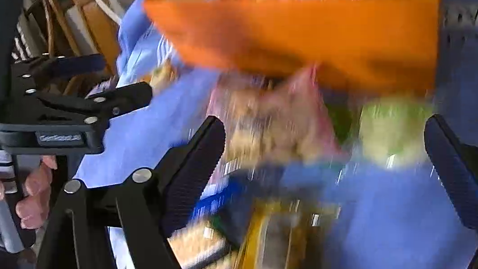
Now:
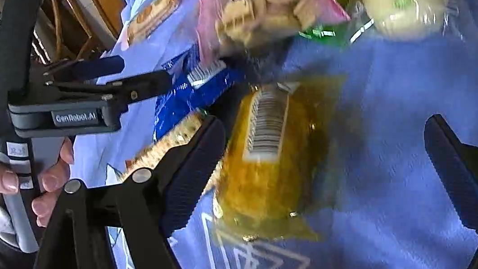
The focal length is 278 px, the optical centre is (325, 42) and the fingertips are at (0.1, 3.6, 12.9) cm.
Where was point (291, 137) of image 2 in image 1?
[293, 256]
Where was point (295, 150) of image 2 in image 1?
out of view
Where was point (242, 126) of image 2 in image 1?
[251, 240]
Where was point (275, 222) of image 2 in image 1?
out of view
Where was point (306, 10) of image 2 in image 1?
[308, 148]
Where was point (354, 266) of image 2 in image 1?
out of view
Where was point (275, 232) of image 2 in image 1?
out of view
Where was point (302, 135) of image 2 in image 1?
[302, 252]
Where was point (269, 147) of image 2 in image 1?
[276, 268]
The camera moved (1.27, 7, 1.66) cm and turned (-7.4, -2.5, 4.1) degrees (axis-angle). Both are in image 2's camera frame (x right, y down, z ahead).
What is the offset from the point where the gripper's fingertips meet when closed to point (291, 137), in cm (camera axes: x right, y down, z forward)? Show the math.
Same point in image 1: (293, 256)
Lens distortion: too large to triangulate
Depth: about 13.5 cm
Right of the camera: about -1.8 cm
Down from the camera: about 4.8 cm
Offset = (right, down, depth) - fingertips = (-1.8, 4.8, 13.5) - (0.1, 3.6, 12.9) = (-1.9, 1.2, 0.6) cm
Between the fingers? maybe
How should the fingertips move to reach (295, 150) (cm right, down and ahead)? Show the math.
Same point in image 1: out of view, so can't triangulate
Depth: about 13.3 cm
Right of the camera: about -1.6 cm
Down from the camera: about 5.5 cm
Offset = (right, down, depth) - fingertips = (-1.6, 5.5, 13.3) - (0.1, 3.6, 12.9) = (-1.7, 1.9, 0.4) cm
Between the fingers? no
